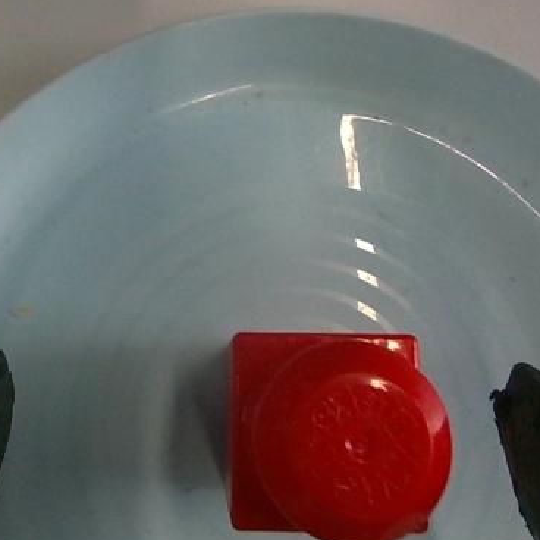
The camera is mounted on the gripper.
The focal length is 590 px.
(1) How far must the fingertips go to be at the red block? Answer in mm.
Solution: roughly 29 mm
